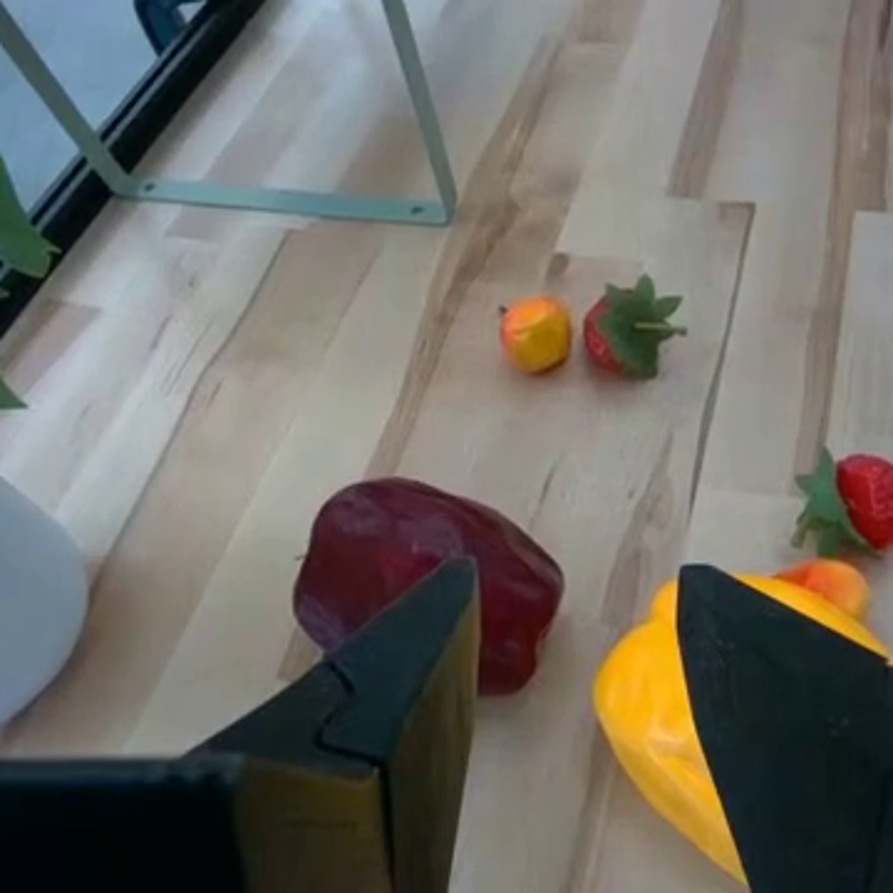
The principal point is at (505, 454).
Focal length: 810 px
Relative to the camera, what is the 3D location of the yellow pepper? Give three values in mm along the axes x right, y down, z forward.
(34, 62, 208)
